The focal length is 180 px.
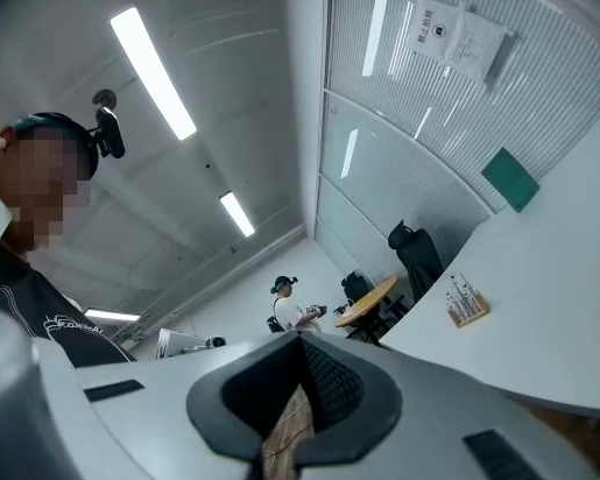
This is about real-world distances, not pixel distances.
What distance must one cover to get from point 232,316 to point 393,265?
3757 millimetres

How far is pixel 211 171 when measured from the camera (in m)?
2.806

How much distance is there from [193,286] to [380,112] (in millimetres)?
4944

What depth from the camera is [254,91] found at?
6.938 ft

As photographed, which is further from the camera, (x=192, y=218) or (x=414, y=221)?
(x=192, y=218)

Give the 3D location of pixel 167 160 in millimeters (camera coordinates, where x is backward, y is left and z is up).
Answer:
(-2185, 2000, 1218)

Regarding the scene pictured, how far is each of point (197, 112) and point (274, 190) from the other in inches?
90.55

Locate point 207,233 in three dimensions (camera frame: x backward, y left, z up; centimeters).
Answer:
(-383.0, 213.2, 15.9)

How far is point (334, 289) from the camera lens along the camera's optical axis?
4.041m

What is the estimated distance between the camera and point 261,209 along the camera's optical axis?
4221mm

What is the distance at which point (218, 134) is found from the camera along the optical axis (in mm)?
2367

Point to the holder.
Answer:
(466, 300)

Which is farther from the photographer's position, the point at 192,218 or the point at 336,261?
the point at 336,261

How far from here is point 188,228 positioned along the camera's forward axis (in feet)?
11.143

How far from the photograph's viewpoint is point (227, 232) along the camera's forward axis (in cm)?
417.6

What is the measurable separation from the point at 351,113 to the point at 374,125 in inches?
10.20

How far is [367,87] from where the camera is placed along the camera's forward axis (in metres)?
1.021

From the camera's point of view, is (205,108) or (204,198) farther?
(204,198)
